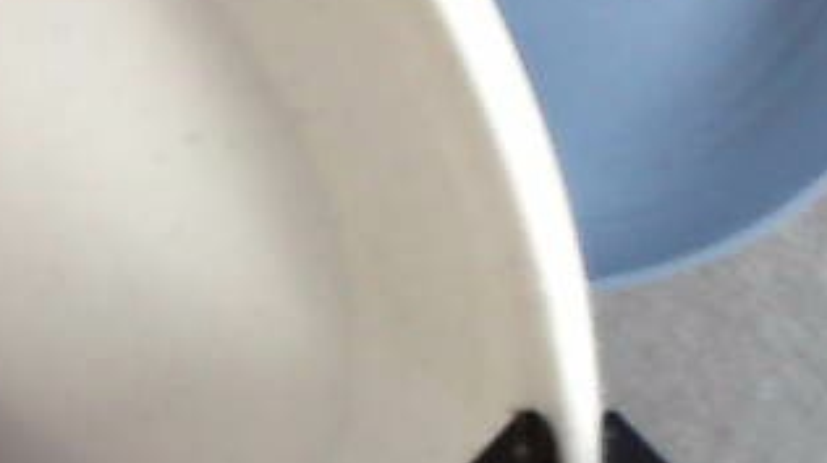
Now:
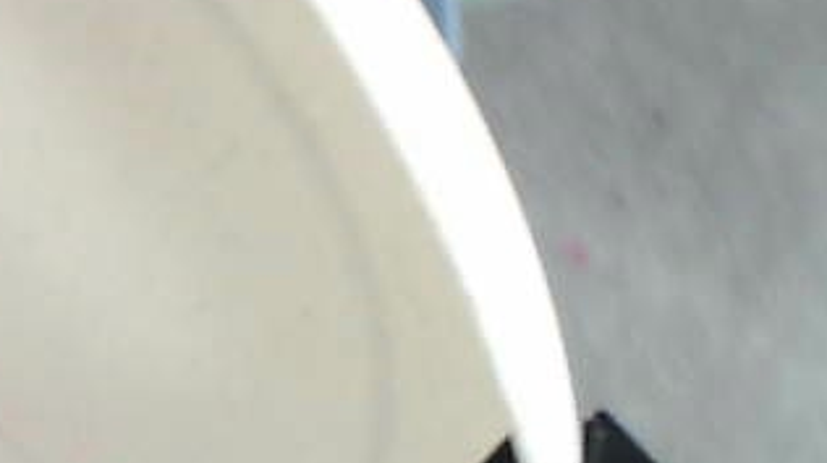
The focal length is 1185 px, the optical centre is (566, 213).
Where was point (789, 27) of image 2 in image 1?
out of view
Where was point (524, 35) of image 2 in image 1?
hidden
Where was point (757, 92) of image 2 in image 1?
out of view
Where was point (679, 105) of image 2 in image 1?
out of view
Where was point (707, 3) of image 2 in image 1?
out of view
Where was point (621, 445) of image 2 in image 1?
on the gripper
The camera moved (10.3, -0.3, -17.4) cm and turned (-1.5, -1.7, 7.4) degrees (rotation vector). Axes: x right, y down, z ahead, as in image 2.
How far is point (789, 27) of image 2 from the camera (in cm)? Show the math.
In image 1: out of view, so can't triangulate
Estimated depth: about 62.1 cm
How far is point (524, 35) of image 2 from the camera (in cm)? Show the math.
In image 1: hidden, so can't triangulate
Estimated depth: about 56.0 cm
